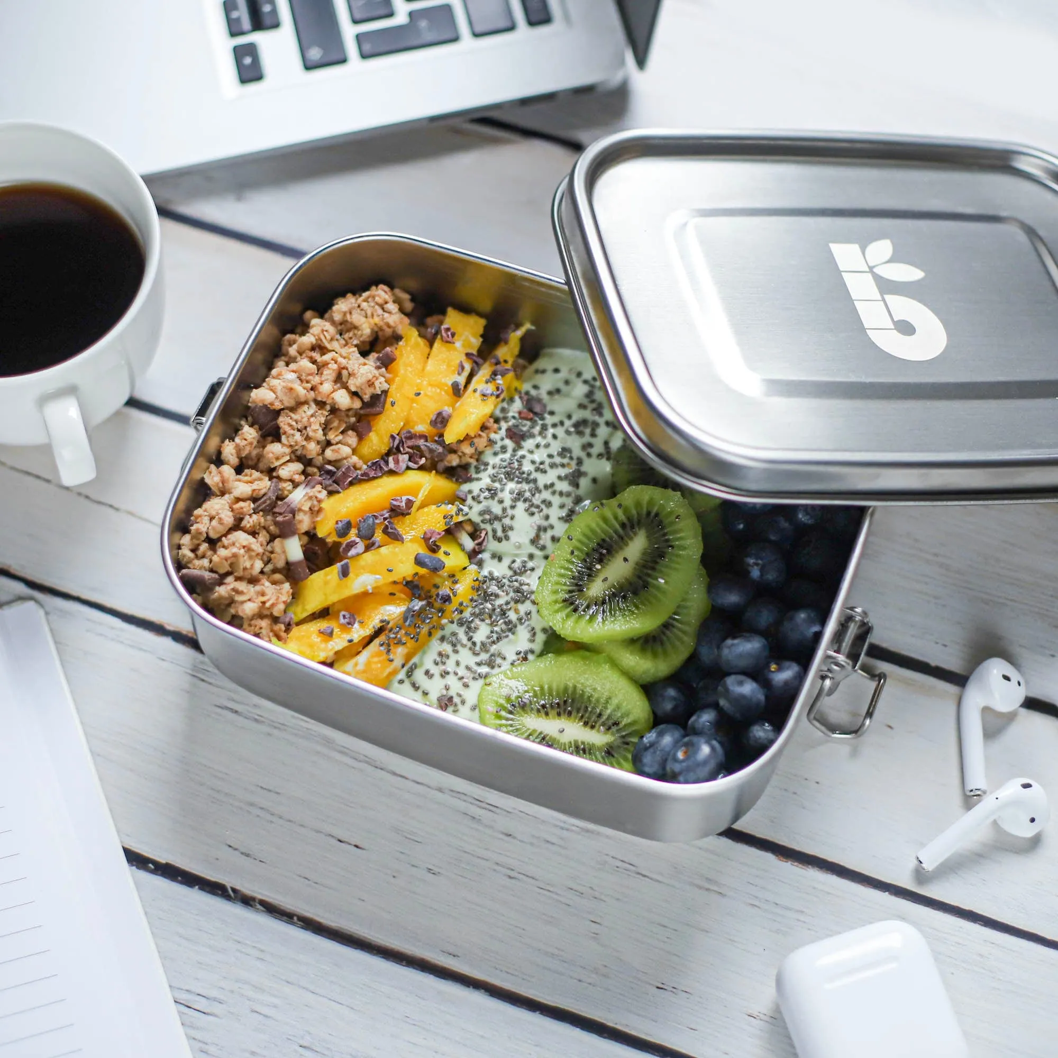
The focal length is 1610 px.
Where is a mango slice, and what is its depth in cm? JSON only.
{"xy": [370, 573], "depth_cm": 43.7}
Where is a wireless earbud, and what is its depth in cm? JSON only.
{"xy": [973, 699], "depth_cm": 46.3}
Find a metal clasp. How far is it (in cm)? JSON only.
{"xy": [844, 667], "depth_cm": 43.5}
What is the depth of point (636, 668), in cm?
44.1
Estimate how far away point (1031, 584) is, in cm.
48.2
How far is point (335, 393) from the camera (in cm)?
44.4
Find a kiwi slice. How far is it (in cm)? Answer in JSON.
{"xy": [568, 705], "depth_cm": 44.0}
